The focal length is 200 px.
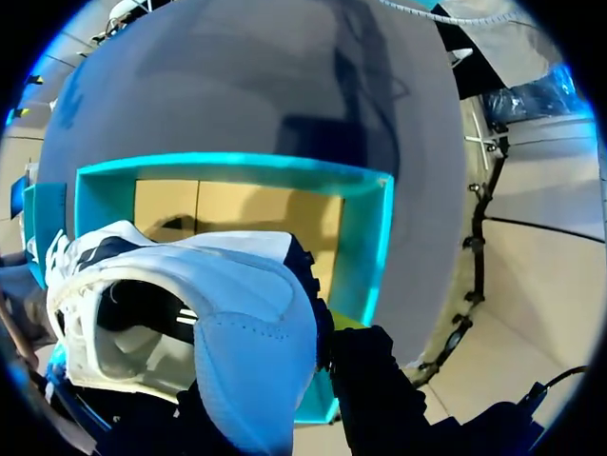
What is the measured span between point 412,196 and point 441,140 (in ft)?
0.426

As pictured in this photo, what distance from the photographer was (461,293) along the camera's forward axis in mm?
1149

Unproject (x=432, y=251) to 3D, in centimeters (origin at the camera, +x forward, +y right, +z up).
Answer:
(29.1, 22.0, -3.9)

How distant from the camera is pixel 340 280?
0.823ft

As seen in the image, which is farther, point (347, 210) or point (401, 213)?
point (401, 213)

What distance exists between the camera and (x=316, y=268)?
0.932 ft

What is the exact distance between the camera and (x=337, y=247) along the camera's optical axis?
281 mm

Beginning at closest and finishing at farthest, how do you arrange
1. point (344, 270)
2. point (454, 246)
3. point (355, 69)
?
point (344, 270)
point (355, 69)
point (454, 246)

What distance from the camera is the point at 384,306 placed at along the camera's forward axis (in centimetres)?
29.9

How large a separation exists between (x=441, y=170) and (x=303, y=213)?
25.0cm

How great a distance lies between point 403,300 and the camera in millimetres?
299

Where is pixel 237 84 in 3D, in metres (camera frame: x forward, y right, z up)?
(0.253, -0.107, 0.234)

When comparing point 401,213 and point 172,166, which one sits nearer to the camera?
point 172,166

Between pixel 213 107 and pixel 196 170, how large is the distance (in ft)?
0.540

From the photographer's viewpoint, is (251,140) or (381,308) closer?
(251,140)

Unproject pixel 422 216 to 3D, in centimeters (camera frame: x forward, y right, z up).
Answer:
(28.3, 19.2, 1.9)

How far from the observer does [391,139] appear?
26.9cm

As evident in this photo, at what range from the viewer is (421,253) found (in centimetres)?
29.1

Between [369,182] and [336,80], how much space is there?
0.228m

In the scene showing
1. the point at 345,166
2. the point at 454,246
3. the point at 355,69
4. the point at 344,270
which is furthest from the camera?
the point at 454,246

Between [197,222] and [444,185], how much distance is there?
0.406 metres

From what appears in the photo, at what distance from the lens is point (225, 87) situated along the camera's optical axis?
0.253m

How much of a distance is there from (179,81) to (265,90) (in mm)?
184
